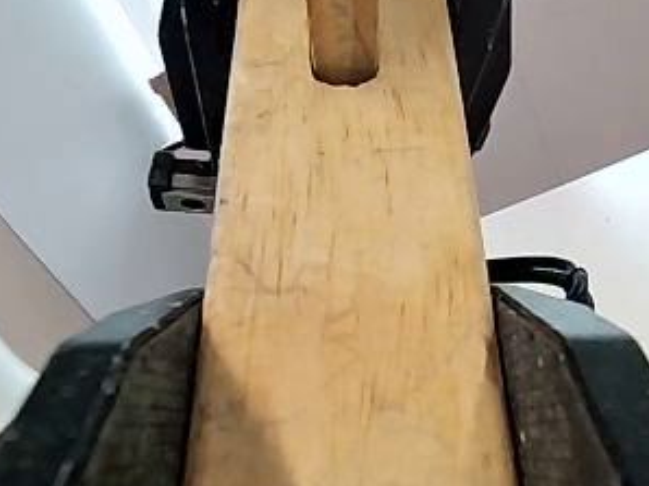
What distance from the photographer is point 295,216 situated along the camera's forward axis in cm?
10.3

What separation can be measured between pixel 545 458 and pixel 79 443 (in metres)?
0.049

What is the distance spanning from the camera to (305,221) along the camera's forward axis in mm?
103

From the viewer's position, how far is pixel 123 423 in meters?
0.066

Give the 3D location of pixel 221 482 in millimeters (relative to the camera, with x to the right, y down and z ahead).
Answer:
(-12, 29, 78)

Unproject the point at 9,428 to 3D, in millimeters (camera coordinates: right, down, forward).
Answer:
(-30, 18, 63)

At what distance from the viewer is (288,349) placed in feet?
0.292

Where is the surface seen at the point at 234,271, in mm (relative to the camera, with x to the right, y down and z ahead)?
(-13, 4, 98)

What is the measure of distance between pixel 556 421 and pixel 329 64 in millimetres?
77

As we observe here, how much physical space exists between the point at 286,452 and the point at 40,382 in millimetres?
30

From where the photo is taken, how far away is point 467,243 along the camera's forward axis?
0.101 metres

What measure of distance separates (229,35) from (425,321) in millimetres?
83

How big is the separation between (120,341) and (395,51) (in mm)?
80

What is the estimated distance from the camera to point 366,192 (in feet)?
0.351

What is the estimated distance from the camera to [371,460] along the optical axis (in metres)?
0.079

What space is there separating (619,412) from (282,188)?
0.062 meters

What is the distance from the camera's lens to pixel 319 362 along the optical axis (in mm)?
88

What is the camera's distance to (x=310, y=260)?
98 mm
